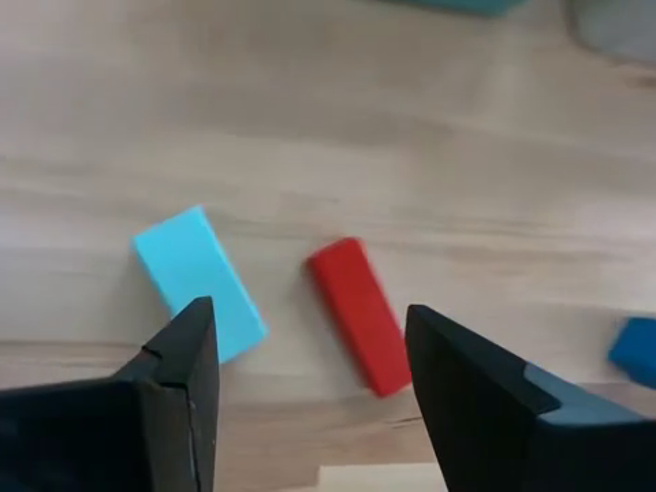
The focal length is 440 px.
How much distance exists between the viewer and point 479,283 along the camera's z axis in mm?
241

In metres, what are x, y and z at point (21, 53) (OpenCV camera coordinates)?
(-0.129, -0.081, 0.179)

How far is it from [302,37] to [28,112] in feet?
0.418

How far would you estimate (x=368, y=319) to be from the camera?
0.681ft

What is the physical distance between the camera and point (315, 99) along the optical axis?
0.215 metres

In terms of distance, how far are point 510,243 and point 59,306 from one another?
22.5 centimetres

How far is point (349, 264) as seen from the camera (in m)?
0.205

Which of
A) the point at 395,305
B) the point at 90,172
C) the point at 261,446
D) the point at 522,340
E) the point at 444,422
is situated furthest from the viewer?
the point at 522,340

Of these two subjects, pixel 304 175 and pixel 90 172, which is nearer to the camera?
pixel 90 172

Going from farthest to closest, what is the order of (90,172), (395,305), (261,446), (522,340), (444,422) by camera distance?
(522,340)
(395,305)
(261,446)
(90,172)
(444,422)

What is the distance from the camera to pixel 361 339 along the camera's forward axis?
0.207 metres

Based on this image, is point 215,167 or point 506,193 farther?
point 506,193

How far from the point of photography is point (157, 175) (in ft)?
0.638

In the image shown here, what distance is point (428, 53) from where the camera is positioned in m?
0.233

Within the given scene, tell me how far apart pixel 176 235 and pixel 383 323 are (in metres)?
0.103

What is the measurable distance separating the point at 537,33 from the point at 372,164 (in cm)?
12.5

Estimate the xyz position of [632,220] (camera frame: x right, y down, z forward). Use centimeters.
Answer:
(18.0, -1.5, 27.0)

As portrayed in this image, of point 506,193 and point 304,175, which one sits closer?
point 304,175

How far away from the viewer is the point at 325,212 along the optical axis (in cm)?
21.7

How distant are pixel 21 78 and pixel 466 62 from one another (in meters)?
0.213

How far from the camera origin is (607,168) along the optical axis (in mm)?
265

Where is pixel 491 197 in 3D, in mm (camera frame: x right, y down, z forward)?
(88, -26, 243)

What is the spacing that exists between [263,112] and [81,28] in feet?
0.280
